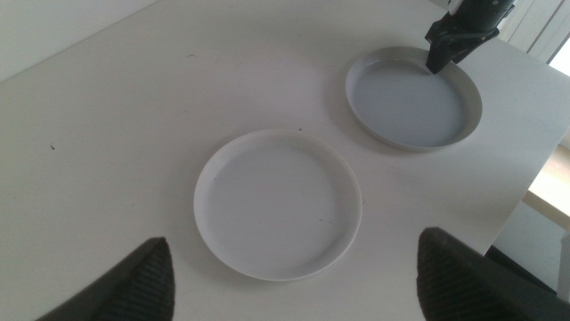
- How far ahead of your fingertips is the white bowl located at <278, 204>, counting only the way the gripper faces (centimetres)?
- 33 cm
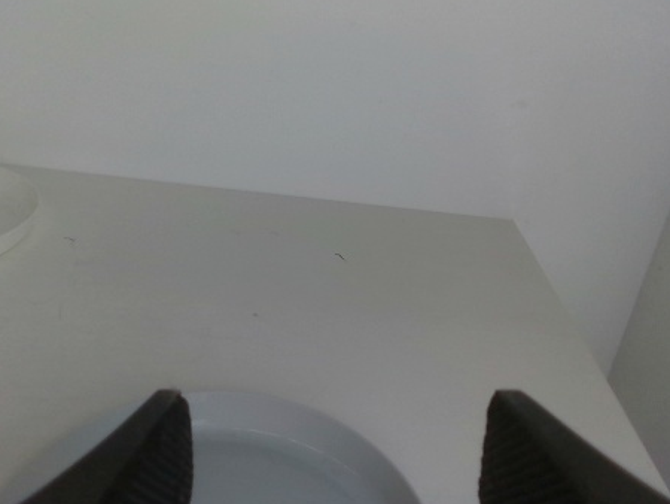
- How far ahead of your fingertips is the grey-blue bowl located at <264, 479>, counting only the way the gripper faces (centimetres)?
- 17 cm
